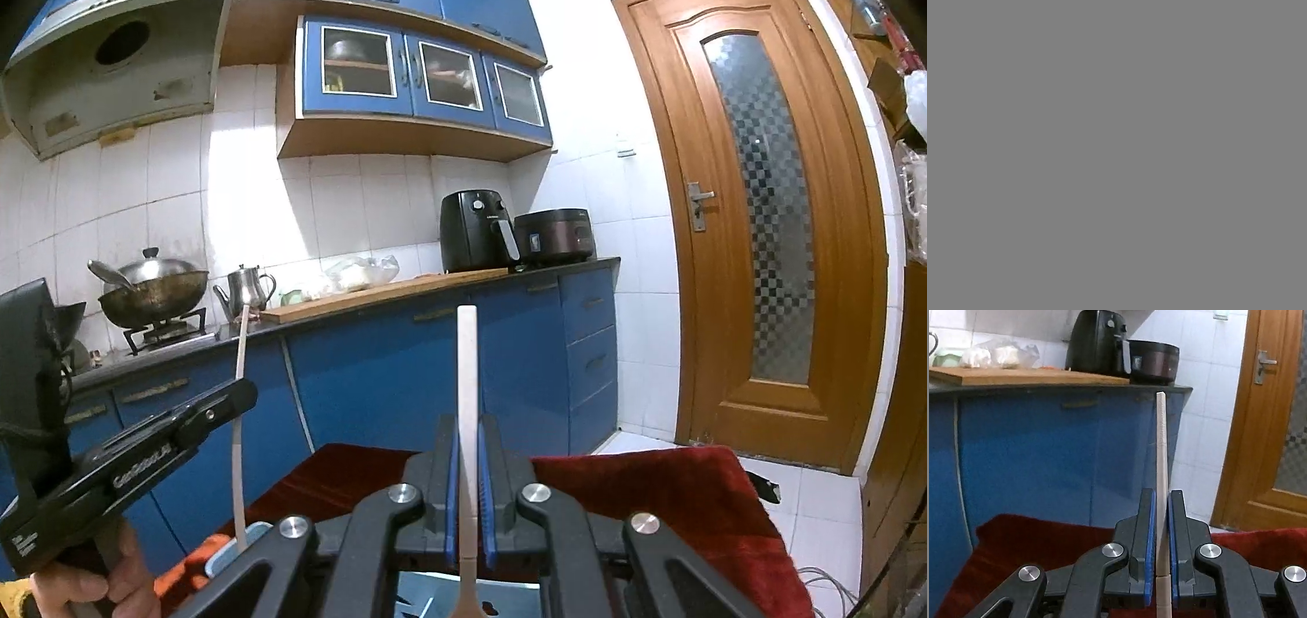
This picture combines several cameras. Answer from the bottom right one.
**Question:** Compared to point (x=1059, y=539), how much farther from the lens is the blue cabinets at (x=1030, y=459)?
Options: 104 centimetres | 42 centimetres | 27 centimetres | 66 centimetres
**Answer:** 27 centimetres

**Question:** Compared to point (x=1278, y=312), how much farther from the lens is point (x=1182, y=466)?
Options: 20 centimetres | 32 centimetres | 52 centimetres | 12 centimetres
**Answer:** 52 centimetres

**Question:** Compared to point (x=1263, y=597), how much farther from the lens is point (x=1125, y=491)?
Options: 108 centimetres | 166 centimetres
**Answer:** 108 centimetres

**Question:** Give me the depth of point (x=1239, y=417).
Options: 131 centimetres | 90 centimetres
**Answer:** 131 centimetres

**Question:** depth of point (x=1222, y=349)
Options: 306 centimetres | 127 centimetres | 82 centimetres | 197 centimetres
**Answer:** 127 centimetres

